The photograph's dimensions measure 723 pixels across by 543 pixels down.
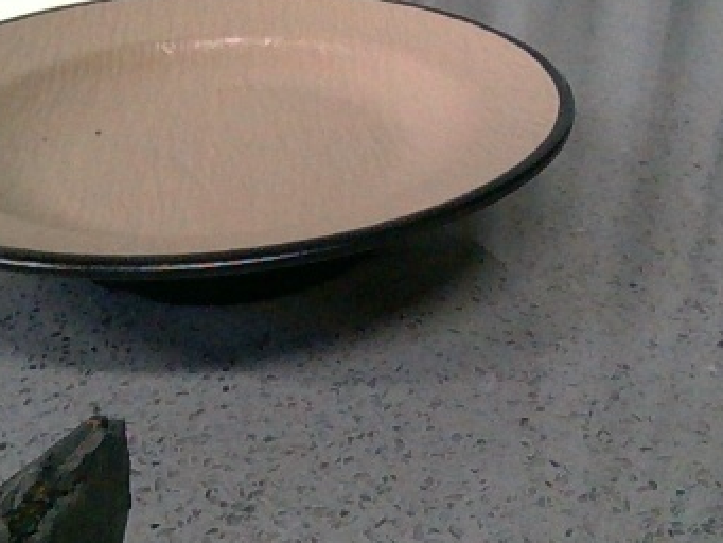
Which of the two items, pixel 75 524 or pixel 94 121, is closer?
pixel 75 524

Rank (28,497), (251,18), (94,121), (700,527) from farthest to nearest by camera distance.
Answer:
(251,18), (94,121), (700,527), (28,497)

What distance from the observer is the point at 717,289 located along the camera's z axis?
255 mm

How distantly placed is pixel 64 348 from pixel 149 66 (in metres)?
0.14

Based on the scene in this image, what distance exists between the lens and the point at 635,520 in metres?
0.18

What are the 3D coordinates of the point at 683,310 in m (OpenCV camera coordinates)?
(0.094, 0.011, 0.245)

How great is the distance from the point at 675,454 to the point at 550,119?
10.2 centimetres

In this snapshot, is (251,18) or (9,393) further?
(251,18)

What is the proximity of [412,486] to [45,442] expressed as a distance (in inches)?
3.42

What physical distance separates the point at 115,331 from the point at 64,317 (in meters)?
0.02

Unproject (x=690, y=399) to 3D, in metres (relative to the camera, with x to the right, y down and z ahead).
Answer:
(0.083, 0.032, 0.211)

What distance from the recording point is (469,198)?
207mm

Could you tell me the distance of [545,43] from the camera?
48.1 cm

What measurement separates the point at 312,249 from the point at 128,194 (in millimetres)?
111

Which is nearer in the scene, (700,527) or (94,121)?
(700,527)

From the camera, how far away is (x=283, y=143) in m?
0.30

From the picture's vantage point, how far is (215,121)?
31.7 centimetres

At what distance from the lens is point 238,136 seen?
308mm

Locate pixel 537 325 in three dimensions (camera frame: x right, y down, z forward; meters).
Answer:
(0.050, 0.015, 0.239)

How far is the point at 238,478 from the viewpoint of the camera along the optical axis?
0.19 meters

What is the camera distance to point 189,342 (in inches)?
9.20

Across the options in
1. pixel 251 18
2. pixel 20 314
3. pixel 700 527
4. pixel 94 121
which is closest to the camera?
pixel 700 527
